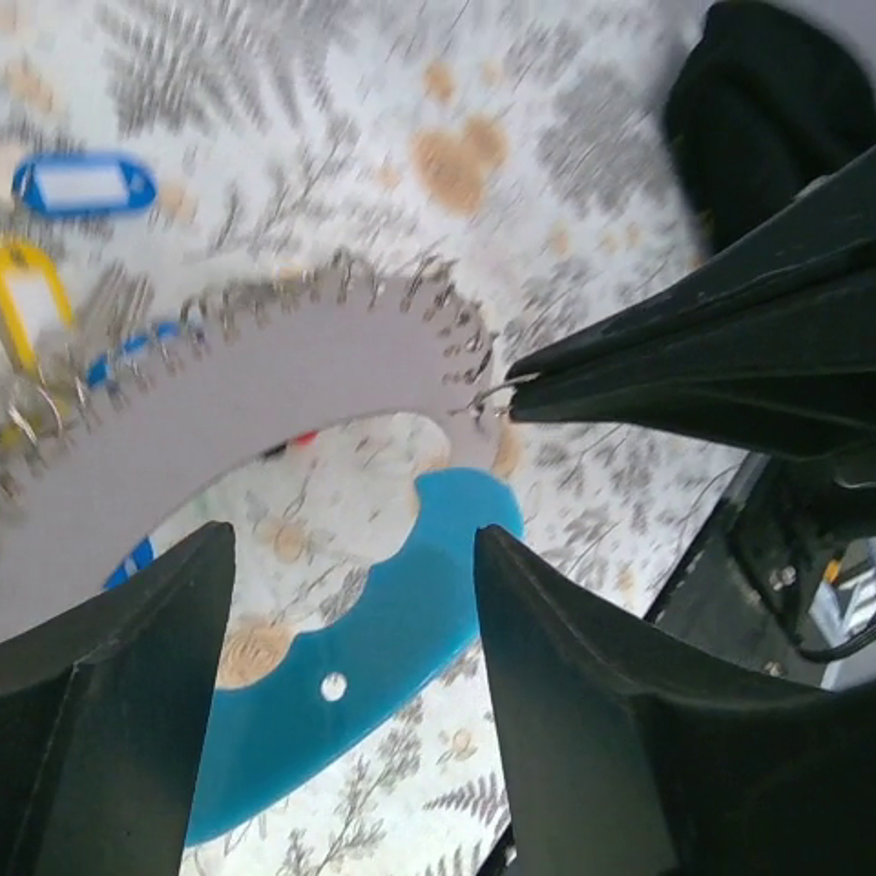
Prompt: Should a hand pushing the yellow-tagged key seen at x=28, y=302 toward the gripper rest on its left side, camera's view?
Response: yes

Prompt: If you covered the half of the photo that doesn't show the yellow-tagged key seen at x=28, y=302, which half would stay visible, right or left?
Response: left

